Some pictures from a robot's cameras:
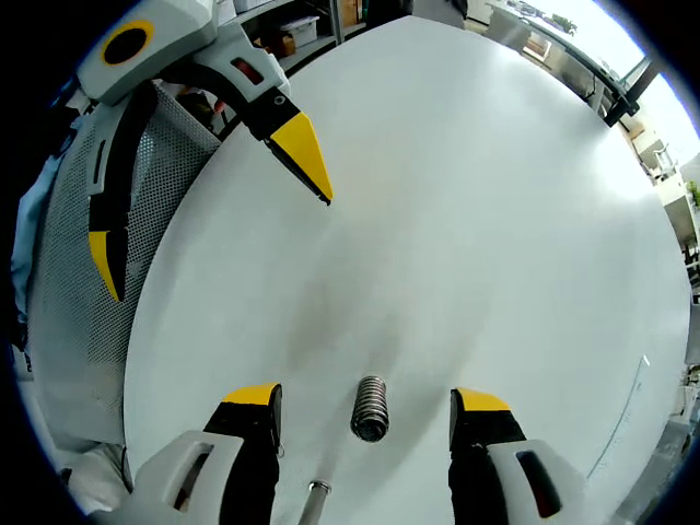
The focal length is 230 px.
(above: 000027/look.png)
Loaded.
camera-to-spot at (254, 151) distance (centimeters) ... 17
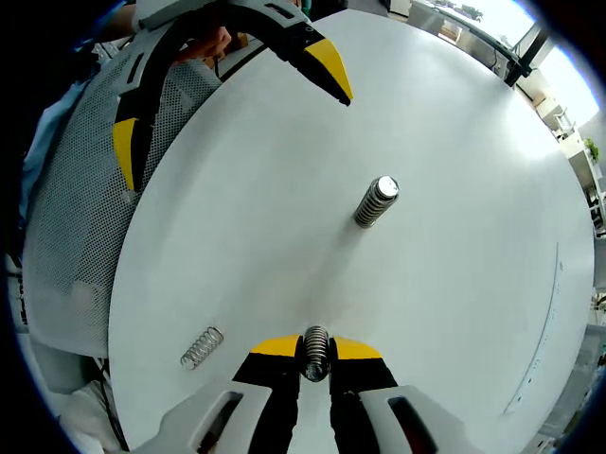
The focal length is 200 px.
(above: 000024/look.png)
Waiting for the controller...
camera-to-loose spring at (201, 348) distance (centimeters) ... 13
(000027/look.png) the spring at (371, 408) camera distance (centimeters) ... 9
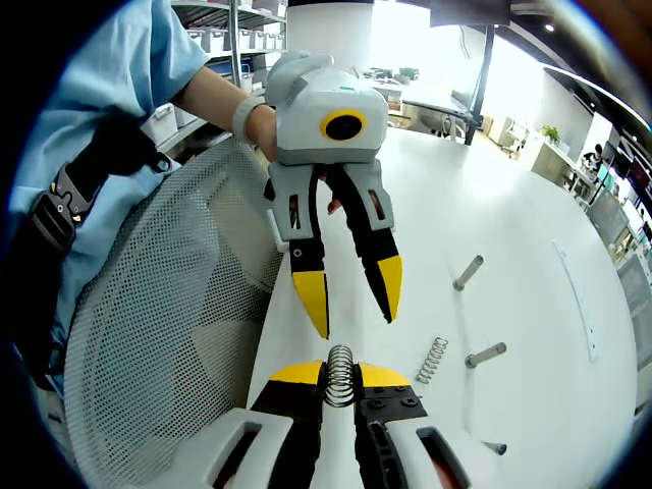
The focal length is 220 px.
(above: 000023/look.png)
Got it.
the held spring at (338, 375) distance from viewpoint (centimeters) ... 10
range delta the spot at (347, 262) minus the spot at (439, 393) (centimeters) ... 10
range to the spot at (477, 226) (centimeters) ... 32
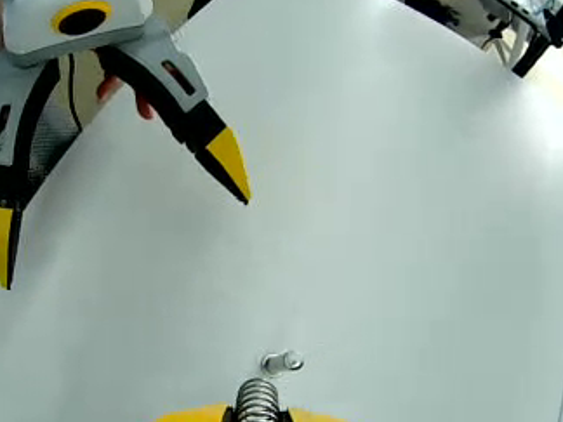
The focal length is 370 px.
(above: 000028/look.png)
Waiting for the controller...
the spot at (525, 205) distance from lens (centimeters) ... 39
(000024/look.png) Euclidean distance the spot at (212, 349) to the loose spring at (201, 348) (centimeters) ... 1
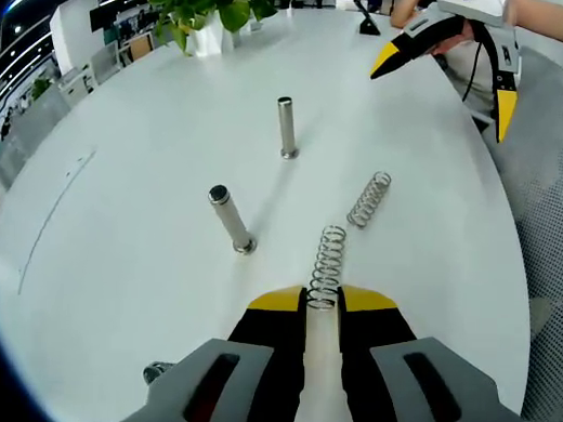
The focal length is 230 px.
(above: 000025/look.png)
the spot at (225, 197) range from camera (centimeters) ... 12
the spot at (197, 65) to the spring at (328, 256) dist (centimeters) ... 53
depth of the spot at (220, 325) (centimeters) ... 13
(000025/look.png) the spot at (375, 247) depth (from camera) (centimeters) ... 15
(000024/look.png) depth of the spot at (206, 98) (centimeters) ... 20
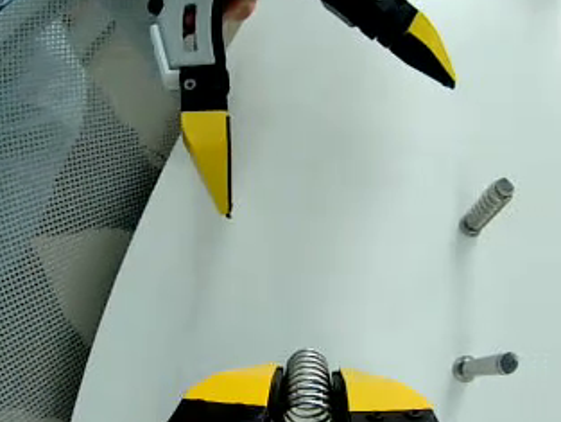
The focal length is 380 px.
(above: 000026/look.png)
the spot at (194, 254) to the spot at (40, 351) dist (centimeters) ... 14
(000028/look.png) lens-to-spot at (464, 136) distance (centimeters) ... 41
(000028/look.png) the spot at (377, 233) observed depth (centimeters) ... 32
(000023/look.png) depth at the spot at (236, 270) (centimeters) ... 26
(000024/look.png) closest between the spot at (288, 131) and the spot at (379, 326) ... spot at (379, 326)
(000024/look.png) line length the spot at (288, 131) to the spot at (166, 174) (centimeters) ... 14
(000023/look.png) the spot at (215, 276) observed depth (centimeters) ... 23
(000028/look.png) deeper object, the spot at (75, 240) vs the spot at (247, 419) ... spot at (75, 240)
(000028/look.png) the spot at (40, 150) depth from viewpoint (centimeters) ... 28
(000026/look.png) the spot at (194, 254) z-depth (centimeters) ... 25
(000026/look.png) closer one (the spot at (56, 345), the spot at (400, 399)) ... spot at (400, 399)
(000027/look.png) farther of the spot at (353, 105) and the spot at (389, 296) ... spot at (353, 105)
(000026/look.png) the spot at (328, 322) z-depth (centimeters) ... 22
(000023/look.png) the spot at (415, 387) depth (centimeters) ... 18
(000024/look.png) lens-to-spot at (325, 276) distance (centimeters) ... 14
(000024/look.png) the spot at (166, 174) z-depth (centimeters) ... 16
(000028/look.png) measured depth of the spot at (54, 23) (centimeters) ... 13
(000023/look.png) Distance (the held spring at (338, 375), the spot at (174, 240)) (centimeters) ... 21
